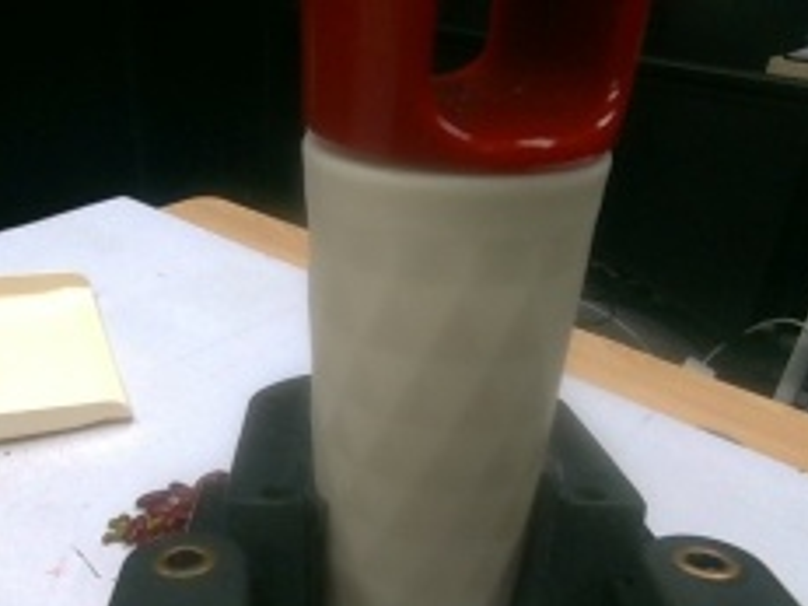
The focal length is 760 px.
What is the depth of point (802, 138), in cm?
141.0
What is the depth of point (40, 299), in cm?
50.9
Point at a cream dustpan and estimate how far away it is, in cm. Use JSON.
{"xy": [8, 359], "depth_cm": 45.7}
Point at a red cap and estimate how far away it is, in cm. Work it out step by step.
Position in the image: (522, 113)
Edge pixels: (306, 85), (631, 85)
Apparent span = 631 - 306 = 325 px
Physical span ≈ 2.6 cm
Depth = focal length · physical span / apparent span = 760 · 2.6 / 325 = 6.1 cm
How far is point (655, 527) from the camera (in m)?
0.35
